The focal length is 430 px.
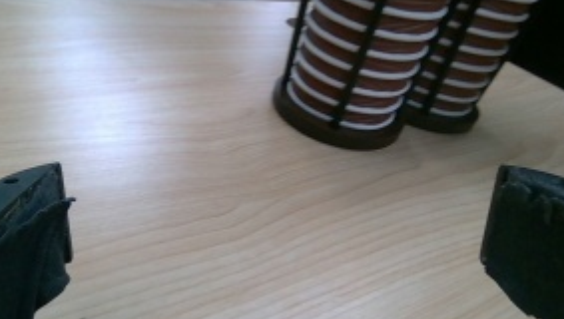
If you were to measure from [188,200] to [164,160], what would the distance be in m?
0.04

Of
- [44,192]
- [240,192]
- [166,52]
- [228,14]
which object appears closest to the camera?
[44,192]

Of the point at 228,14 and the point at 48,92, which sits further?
the point at 228,14

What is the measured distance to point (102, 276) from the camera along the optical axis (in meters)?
0.18

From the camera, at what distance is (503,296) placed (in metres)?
0.24

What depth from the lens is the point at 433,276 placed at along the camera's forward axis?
24.2cm

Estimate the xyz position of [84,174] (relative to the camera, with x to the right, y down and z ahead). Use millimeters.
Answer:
(-112, 8, 233)

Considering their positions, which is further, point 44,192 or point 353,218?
point 353,218

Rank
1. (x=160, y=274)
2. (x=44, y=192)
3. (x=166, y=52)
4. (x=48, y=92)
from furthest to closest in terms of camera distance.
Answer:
(x=166, y=52)
(x=48, y=92)
(x=160, y=274)
(x=44, y=192)

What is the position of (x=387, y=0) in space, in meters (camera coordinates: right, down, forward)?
(0.062, -0.095, 0.270)

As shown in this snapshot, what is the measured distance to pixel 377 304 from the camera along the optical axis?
0.21 m

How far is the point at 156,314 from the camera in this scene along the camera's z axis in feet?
0.58

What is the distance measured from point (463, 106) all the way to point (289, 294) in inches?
10.11

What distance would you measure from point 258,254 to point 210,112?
5.35 inches

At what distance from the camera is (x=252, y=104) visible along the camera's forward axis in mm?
344

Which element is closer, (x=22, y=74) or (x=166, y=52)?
(x=22, y=74)

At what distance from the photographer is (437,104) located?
14.92 inches

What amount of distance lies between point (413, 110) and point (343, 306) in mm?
220

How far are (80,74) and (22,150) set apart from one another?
10.1 centimetres

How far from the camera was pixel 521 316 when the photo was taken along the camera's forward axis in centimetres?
23.5

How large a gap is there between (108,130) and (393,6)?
193 mm

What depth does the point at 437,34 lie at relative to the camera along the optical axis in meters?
0.32

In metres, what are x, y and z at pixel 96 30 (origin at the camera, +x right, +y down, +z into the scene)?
(-0.171, -0.119, 0.385)
